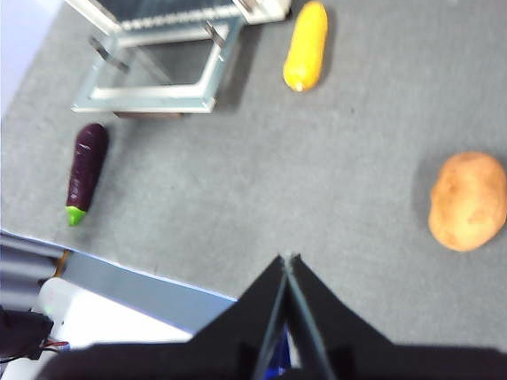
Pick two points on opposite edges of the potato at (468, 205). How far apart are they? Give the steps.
Physical size ≈ 9.0 cm
Edge pixels: (468, 151), (468, 251)
Size in pixels = 251 − 151 = 100 px
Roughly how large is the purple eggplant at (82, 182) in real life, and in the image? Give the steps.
Physical size ≈ 16.6 cm
Edge pixels: (73, 225), (96, 123)
Size in pixels = √((96 − 73)² + (225 − 123)²) = 105 px
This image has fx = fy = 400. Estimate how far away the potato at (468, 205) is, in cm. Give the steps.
Distance = focal length × physical size / size in pixels = 400 × 9.0 / 100 = 36.0 cm
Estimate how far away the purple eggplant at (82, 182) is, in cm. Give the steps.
Distance = focal length × physical size / size in pixels = 400 × 16.6 / 105 = 63.2 cm
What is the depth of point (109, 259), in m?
0.576
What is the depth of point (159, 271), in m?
0.532
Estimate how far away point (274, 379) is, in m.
0.087
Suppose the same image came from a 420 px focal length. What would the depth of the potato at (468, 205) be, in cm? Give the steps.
Distance = focal length × physical size / size in pixels = 420 × 9.0 / 100 = 37.8 cm
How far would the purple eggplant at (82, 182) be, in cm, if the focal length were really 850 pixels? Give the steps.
Distance = focal length × physical size / size in pixels = 850 × 16.6 / 105 = 134.4 cm
